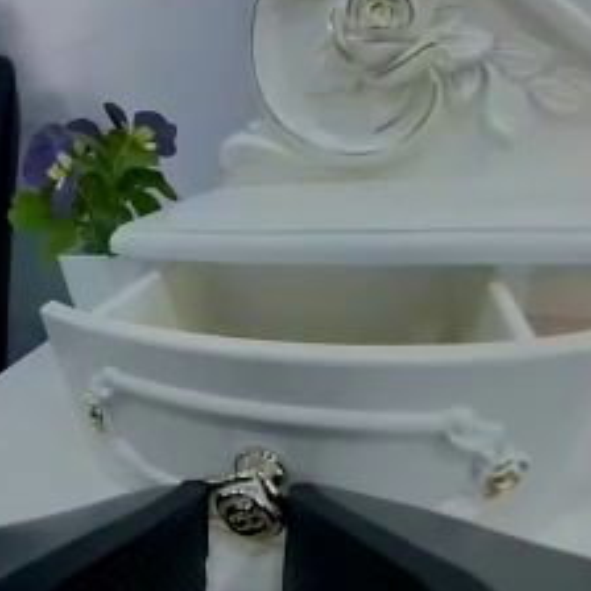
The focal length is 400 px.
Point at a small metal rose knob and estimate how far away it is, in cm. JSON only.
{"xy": [246, 502], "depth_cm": 8.5}
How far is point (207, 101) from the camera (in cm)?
33.4
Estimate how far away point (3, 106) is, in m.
0.285
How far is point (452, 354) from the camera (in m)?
0.076
